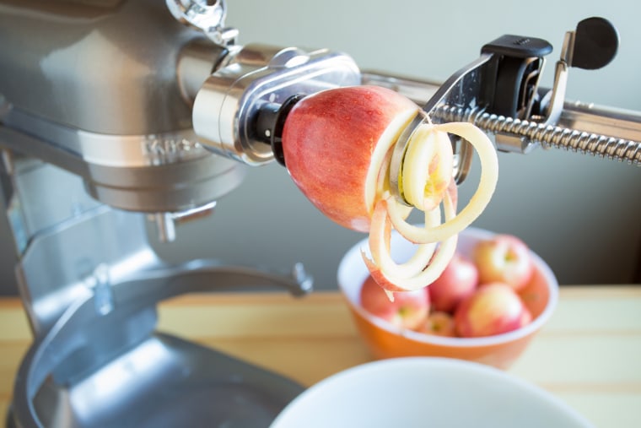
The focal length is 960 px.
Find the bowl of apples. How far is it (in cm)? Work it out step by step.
Pixel: (455, 301)
Edges: (349, 308), (557, 295)
Size in the image = √((557 − 349)² + (308 − 295)²) = 208 px
Actual size ≈ 19.1 cm
Distance from the camera = focal length × actual size ÷ size in the image = 960 × 19.1 ÷ 208 = 88.2 cm
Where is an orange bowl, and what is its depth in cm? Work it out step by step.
Pixel: (447, 345)
Edges: (347, 303), (548, 318)
Size in the image = √((548 − 347)² + (318 − 303)²) = 202 px
Actual size ≈ 17.6 cm
Distance from the camera = focal length × actual size ÷ size in the image = 960 × 17.6 ÷ 202 = 83.6 cm
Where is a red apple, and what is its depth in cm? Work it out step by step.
Pixel: (343, 148)
Edges: (321, 212), (365, 85)
Size in the image = √((365 − 321)² + (212 − 85)²) = 134 px
Actual size ≈ 7.2 cm
Distance from the camera = focal length × actual size ÷ size in the image = 960 × 7.2 ÷ 134 = 51.6 cm
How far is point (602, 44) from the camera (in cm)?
56.3
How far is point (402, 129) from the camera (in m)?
0.512
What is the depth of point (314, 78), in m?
0.596
